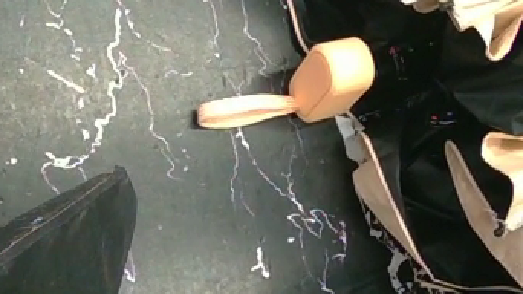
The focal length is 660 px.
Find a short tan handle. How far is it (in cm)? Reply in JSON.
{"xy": [225, 114], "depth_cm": 31.8}
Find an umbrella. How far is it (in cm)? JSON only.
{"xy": [482, 65], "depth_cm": 28.0}
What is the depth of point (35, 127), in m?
0.29
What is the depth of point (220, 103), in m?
0.32
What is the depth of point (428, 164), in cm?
33.8
